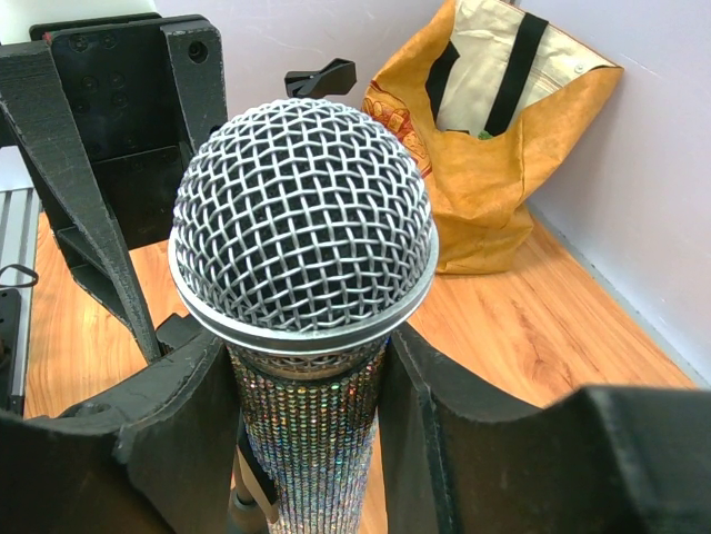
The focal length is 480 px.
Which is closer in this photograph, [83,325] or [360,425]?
[360,425]

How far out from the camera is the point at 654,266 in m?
0.62

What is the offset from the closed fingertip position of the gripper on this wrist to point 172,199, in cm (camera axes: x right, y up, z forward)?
(-6.5, 4.9, 6.9)

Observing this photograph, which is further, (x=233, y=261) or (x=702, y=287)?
(x=702, y=287)

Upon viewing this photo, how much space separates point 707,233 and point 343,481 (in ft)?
1.90

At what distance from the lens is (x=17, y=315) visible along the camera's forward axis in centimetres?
51.0

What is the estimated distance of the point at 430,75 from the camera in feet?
2.24

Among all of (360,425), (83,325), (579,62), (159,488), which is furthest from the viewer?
(579,62)

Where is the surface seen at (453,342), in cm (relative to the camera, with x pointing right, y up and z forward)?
(11.3, -8.8, 57.2)

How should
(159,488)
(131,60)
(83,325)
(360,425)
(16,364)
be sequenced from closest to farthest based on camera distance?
(159,488) < (360,425) < (131,60) < (16,364) < (83,325)

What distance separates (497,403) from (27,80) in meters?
0.17

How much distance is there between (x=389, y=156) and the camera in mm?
80

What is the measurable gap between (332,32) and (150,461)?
717 mm

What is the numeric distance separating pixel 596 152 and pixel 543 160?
0.431ft

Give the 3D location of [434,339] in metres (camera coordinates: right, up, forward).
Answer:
(0.091, -0.085, 0.570)

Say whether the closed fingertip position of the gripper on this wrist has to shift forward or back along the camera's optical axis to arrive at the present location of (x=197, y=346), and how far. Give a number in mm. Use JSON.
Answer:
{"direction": "back", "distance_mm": 42}

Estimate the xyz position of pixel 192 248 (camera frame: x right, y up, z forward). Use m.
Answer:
(-0.028, 0.003, 0.081)

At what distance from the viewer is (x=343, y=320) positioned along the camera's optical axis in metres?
0.08

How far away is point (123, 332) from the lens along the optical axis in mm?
523

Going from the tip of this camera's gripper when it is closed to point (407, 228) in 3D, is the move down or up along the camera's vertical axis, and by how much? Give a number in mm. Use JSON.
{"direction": "up", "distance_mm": 23}

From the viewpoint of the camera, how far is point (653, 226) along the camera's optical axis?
61.2 cm

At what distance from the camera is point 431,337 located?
57.3 cm

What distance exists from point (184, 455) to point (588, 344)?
1.968ft

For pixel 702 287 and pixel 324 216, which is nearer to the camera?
pixel 324 216

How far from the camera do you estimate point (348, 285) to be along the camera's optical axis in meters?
0.07

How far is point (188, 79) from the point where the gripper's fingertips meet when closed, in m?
0.10

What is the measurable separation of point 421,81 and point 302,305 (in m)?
0.66
